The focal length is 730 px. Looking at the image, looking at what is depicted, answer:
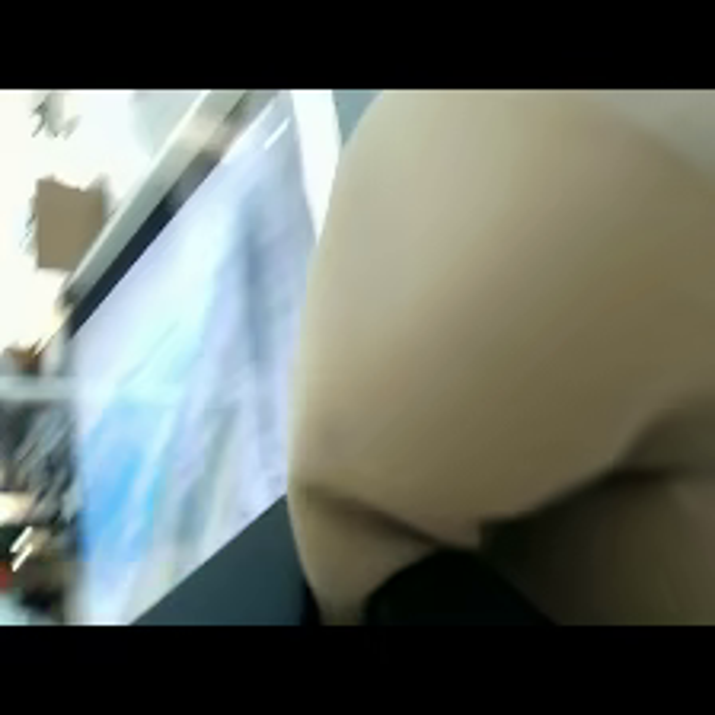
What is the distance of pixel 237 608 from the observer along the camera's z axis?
10.4 centimetres
